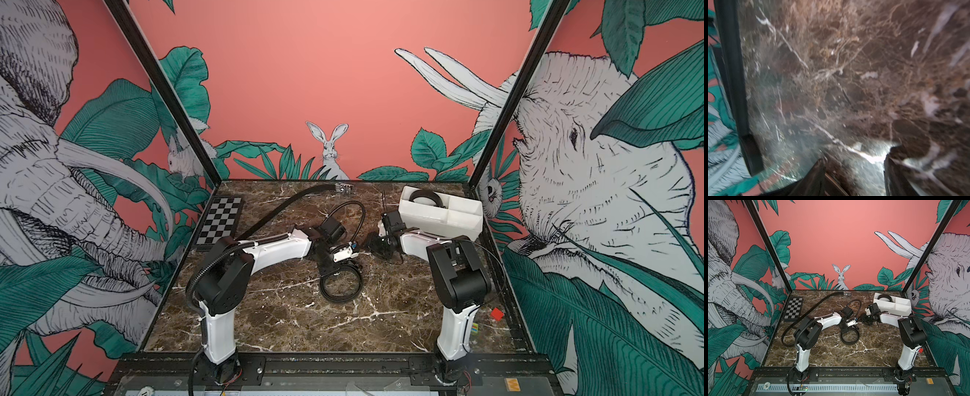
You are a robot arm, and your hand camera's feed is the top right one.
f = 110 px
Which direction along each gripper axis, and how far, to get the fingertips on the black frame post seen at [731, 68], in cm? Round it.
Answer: To land the fingertips on the black frame post seen at [731, 68], translate the gripper 34 centimetres to the left, 3 centimetres up and 24 centimetres forward.
